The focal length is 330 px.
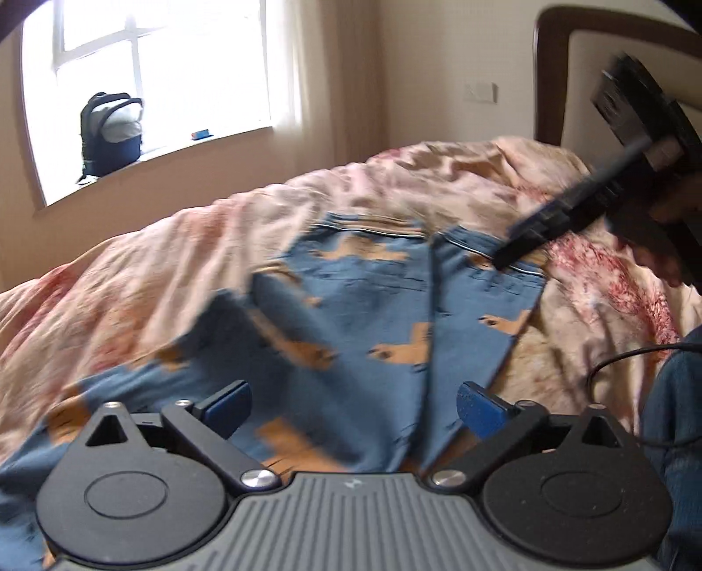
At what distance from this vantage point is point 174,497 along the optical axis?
4.9 centimetres

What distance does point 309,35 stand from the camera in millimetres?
1193

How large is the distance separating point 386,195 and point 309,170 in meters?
1.311

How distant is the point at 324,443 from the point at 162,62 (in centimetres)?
249.7

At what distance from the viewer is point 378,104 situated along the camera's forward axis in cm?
156.4

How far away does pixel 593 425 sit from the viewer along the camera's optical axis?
7.3cm

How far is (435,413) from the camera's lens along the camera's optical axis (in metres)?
0.187

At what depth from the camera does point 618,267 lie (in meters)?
0.275

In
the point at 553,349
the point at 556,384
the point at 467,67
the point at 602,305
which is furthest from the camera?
the point at 467,67

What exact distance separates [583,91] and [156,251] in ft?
4.246

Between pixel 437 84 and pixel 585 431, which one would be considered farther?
pixel 437 84

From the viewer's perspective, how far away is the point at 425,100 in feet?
4.402

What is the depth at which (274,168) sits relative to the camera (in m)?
1.586

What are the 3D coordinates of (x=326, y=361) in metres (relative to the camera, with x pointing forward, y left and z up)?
(0.226, 0.020, -0.039)

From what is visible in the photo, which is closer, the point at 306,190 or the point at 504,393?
the point at 504,393

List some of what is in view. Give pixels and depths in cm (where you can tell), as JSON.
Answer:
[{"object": "backpack", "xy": [110, 132], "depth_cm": 107.5}, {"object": "black cable", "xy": [638, 352]}, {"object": "dark wooden headboard", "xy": [552, 66], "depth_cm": 69.6}]

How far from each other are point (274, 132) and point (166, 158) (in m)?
0.573

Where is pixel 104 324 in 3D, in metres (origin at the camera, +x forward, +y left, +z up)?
(0.261, 0.255, -0.020)
